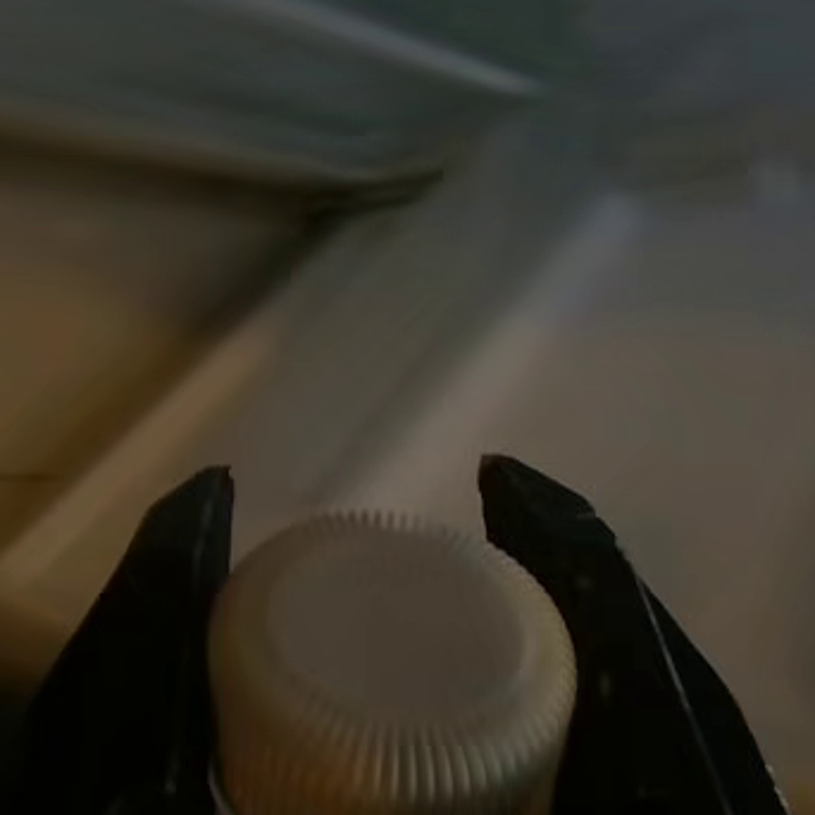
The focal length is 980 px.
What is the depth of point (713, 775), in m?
0.07
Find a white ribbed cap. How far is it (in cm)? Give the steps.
Pixel: (394, 666)
Edge pixels: (210, 666), (560, 746)
Span in the image = sqrt((560 - 210)**2 + (746 - 666)**2) = 359 px
Real span ~ 2.5 cm
Distance = focal length * real span / span in the image = 980 * 2.5 / 359 = 6.8 cm
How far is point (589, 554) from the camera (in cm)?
8.2
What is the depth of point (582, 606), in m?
0.08
